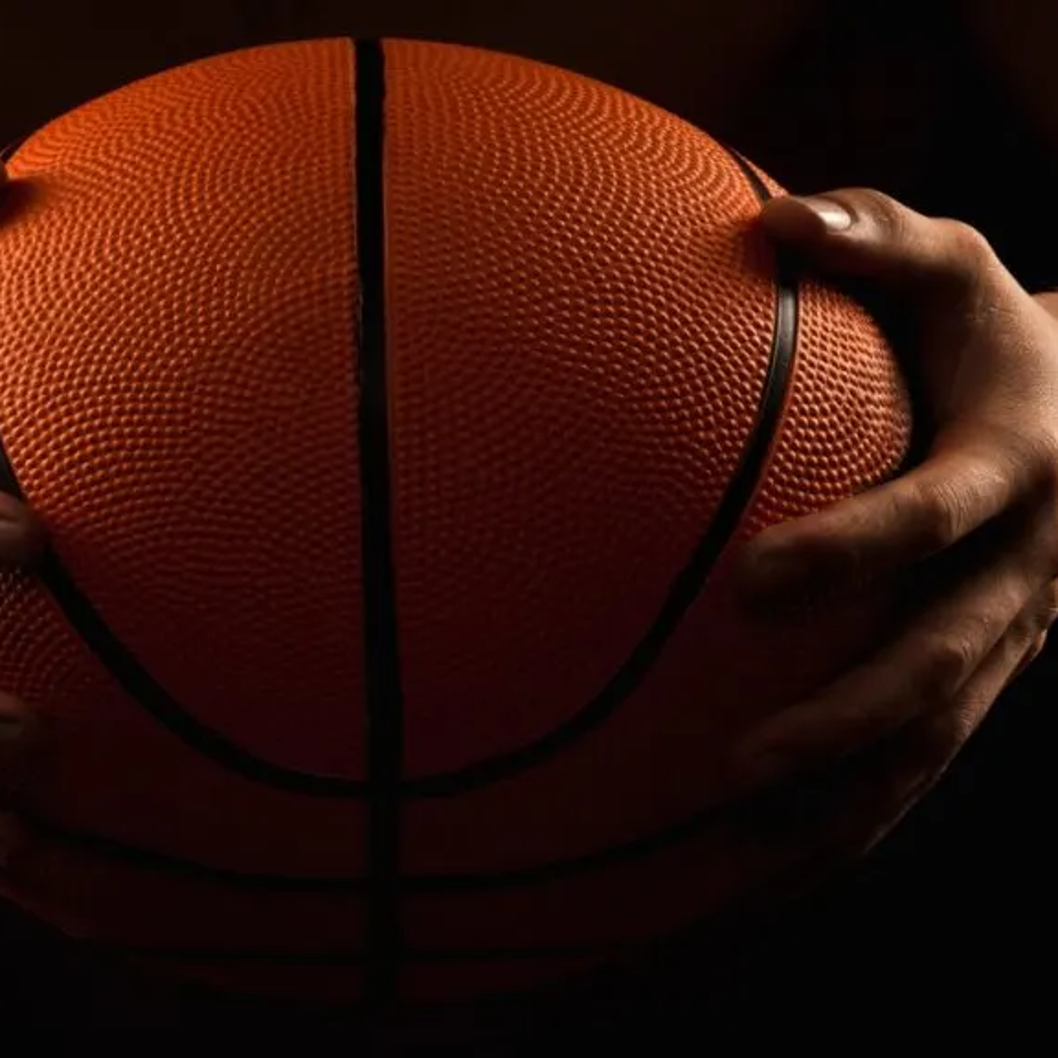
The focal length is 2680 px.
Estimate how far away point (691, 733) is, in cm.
64.3
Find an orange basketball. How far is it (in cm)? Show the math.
Location: (373, 507)
Edge pixels: (373, 48), (373, 996)
Span in the image = 996 - 48 = 948 px
Real span ≈ 22.5 cm
Distance = focal length · real span / span in the image = 2680 · 22.5 / 948 = 63.6 cm
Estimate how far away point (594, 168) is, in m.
0.653
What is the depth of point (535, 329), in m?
0.622
